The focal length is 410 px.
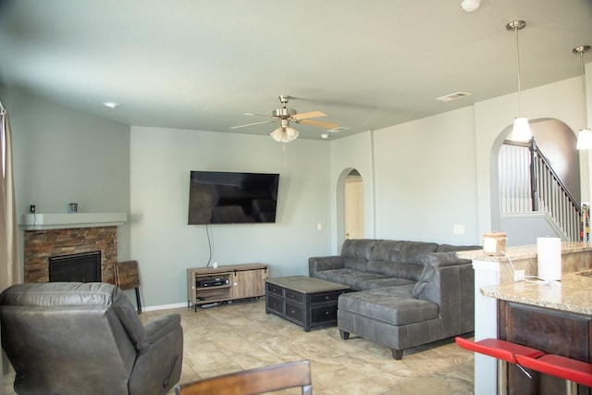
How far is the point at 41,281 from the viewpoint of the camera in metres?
4.45

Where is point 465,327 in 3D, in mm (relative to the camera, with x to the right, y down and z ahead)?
(1759, 1352, 4273)

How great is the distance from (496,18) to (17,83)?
14.2 ft

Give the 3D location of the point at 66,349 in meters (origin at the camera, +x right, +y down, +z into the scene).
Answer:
(-1.39, 0.92, 2.50)

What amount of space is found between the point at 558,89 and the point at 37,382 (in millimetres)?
5210

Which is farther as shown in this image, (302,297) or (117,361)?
(302,297)

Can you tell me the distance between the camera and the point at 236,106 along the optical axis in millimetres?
5082

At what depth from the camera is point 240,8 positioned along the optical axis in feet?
8.65

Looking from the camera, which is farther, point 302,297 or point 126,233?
point 126,233

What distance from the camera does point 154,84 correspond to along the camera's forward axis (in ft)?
13.6

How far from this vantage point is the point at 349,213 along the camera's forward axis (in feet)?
27.1

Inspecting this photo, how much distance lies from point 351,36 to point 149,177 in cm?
413

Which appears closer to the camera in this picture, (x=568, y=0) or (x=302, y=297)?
(x=568, y=0)

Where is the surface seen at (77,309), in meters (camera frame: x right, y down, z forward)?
(-1.29, 0.66, 2.42)

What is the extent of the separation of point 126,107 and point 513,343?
4.69 metres

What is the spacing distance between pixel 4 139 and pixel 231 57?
2.21 meters

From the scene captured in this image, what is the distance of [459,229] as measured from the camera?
215 inches

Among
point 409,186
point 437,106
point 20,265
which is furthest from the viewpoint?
point 409,186

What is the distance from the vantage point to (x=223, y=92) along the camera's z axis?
176 inches

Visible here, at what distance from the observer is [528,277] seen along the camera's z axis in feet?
8.45

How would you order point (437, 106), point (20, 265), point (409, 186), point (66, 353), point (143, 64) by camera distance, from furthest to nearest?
point (409, 186) → point (437, 106) → point (20, 265) → point (143, 64) → point (66, 353)

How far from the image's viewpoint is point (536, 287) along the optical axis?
2346 millimetres

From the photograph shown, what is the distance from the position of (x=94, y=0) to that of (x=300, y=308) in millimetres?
3742
